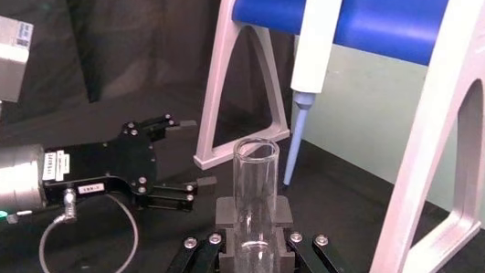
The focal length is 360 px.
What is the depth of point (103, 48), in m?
0.745
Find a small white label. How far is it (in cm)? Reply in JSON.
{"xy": [96, 187], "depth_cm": 31.8}
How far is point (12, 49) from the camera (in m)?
0.217
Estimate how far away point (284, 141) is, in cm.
58.1
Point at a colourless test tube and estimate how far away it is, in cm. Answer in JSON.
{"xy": [255, 153], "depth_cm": 14.2}
